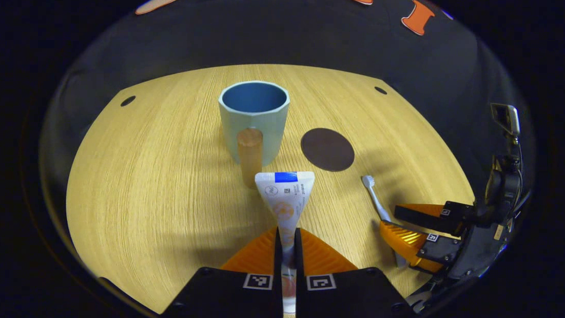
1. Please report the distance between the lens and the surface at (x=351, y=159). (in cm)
27.3 cm
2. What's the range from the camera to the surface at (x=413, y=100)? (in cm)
69.5 cm
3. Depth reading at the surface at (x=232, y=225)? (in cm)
18.0 cm
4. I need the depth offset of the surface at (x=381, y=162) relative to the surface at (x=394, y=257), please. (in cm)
11.7 cm
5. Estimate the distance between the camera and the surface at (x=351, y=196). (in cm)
22.6 cm
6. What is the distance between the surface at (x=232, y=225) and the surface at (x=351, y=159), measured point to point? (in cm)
22.6 cm
